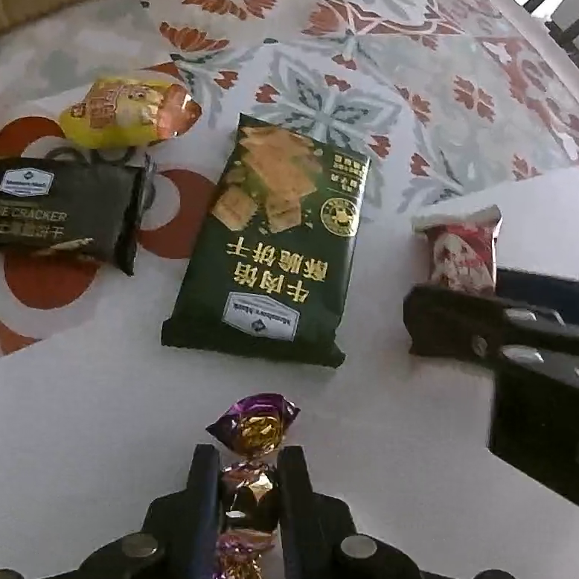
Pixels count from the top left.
how wide the green cracker packet at (x=263, y=287) is? 47 mm
In the actual world, the red packet at (x=461, y=240) is how far from the green cracker packet at (x=263, y=287)? 69 mm
Camera distance of the green cracker packet at (x=263, y=287)? 129 mm
Can you tell me whether the red packet at (x=461, y=240) or the patterned tile-print cloth at (x=333, y=29) is closer to the camera? The red packet
